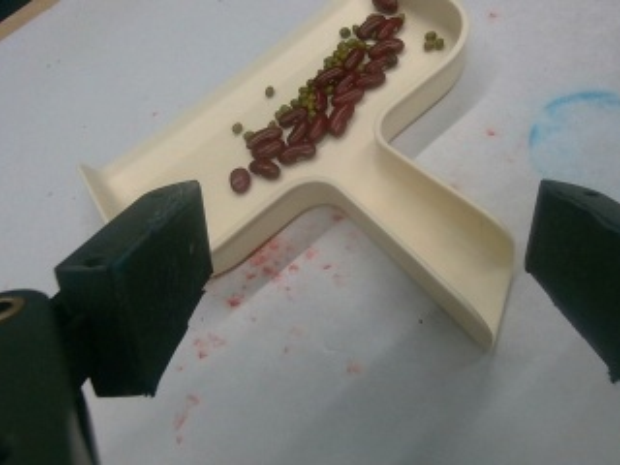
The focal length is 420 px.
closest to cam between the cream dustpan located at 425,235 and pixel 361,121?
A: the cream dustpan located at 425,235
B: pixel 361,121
A
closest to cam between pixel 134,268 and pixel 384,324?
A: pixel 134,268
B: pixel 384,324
A
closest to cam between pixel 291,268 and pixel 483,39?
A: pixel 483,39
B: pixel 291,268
B
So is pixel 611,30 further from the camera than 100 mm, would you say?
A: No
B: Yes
B
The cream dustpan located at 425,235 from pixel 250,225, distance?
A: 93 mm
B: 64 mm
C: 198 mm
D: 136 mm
B
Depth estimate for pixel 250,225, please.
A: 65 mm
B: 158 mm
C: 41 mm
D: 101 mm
B
